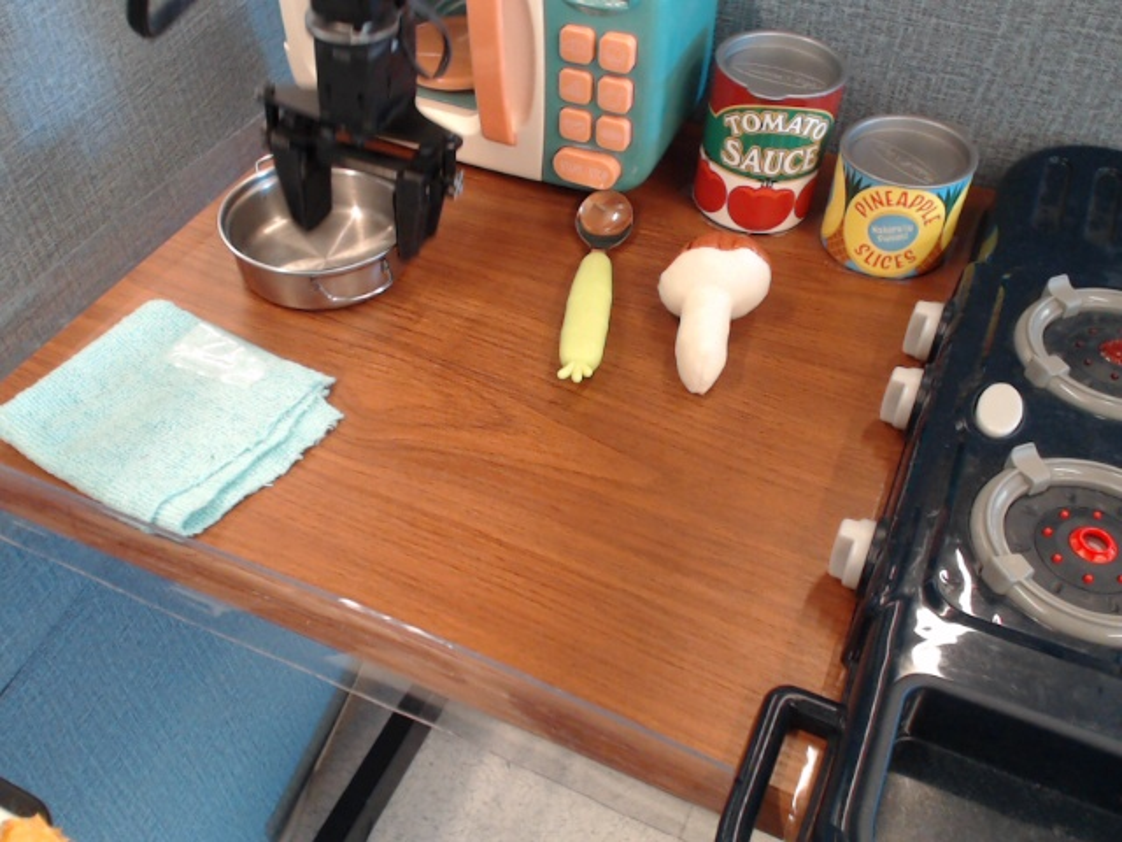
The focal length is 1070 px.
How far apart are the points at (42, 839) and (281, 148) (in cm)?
34.4
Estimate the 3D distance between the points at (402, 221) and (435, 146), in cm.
4.3
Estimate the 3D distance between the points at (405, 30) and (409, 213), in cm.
8.2
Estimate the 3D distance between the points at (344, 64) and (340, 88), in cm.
1.2
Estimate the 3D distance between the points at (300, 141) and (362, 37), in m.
0.076
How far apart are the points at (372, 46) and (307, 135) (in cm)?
7.5
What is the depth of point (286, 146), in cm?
50.5
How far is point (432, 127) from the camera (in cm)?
49.3
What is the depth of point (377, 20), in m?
0.458
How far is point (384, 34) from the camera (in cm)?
45.8
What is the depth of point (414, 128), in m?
0.491
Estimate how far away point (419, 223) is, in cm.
50.6
